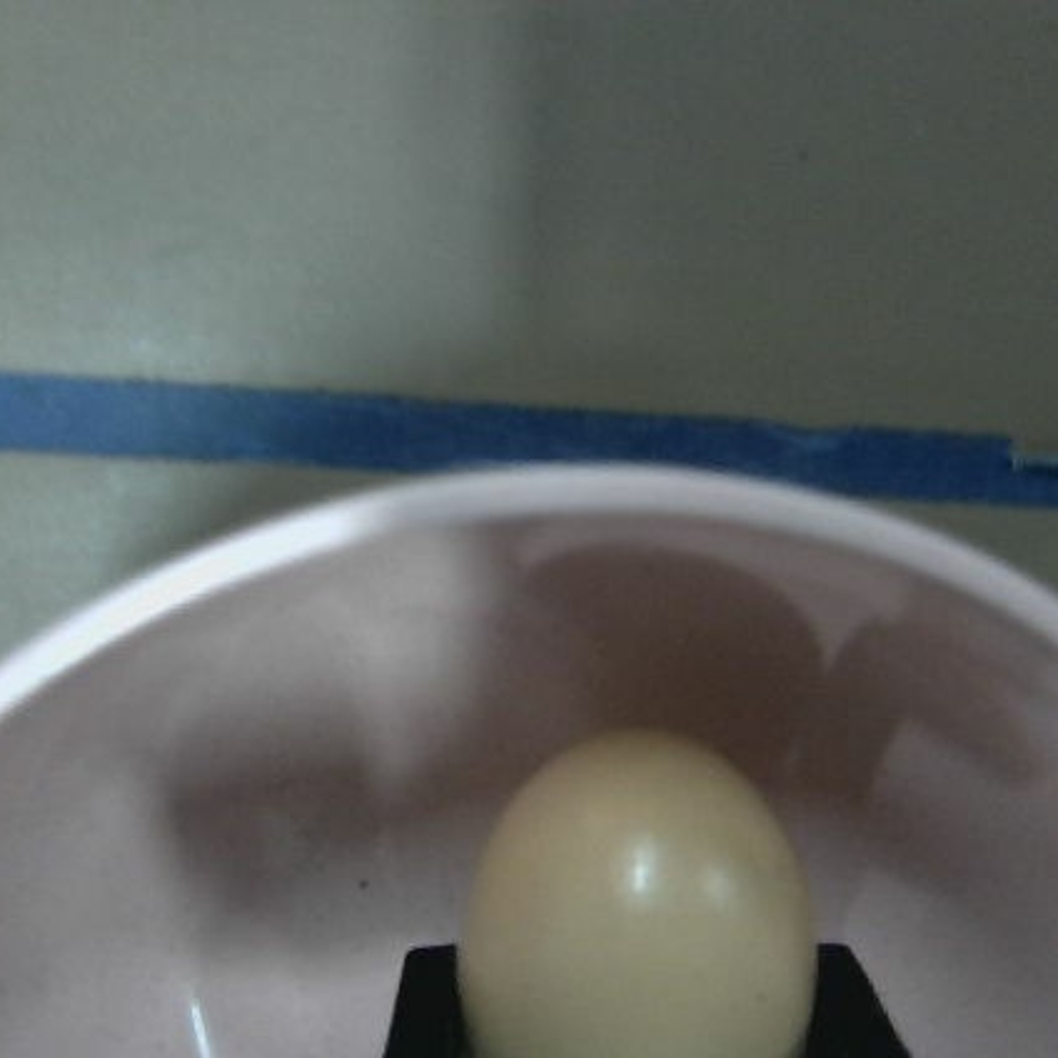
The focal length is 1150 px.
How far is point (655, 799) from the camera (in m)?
0.14
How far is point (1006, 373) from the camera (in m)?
0.17
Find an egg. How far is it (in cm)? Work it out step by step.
Position in the image: (637, 954)
Opposite edges: (460, 964), (814, 964)
Span in the image = 814 - 460 = 354 px
True span ≈ 4.3 cm
Depth = focal length * true span / span in the image = 1150 * 4.3 / 354 = 14.0 cm
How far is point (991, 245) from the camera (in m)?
0.16
